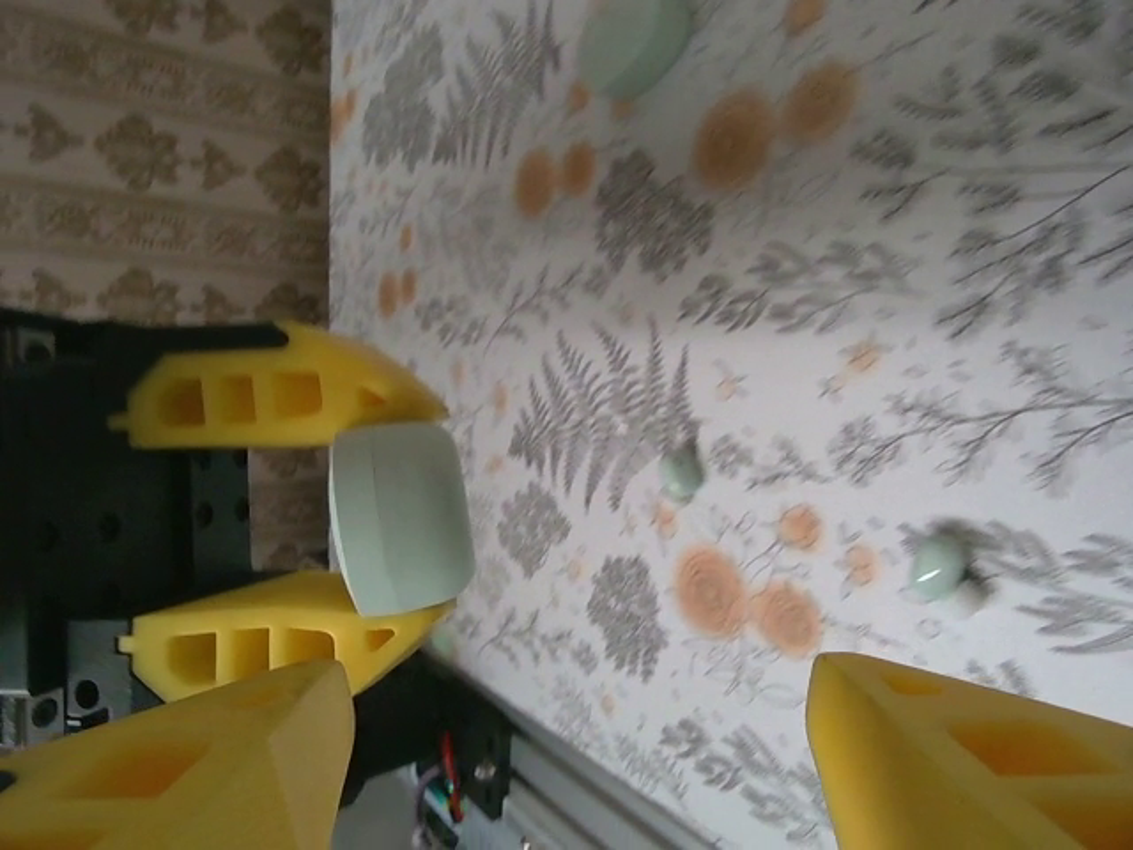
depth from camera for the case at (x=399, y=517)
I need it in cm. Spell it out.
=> thirteen centimetres
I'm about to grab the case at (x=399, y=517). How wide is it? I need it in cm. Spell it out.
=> three centimetres
